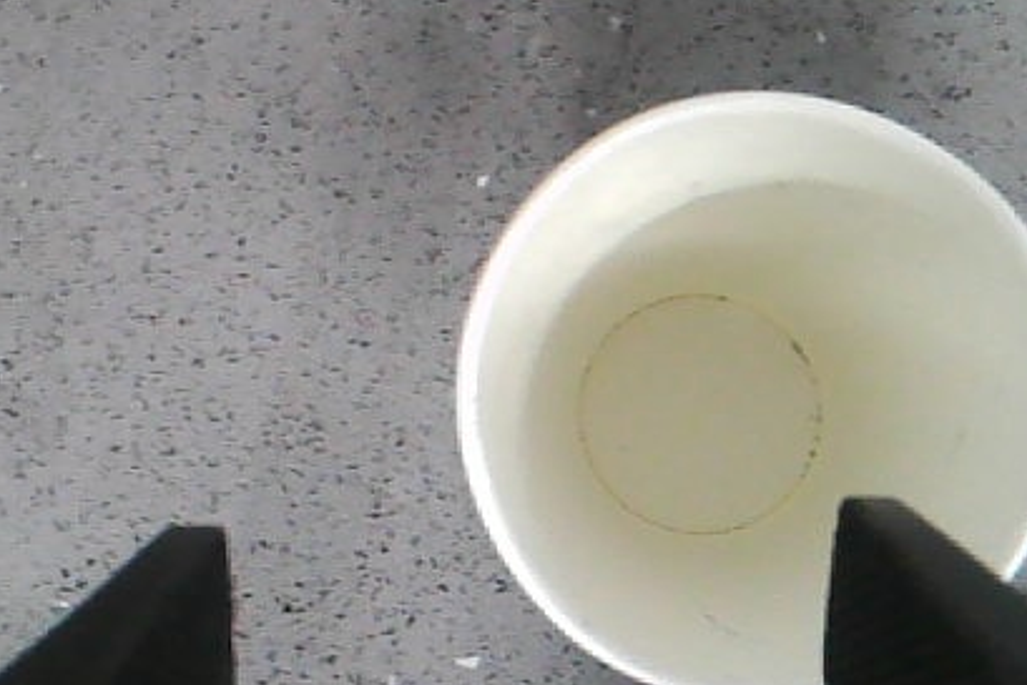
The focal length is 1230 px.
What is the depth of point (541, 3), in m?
0.330
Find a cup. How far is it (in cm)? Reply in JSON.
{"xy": [762, 309], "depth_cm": 30.7}
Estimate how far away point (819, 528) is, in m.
0.261
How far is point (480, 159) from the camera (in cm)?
32.4
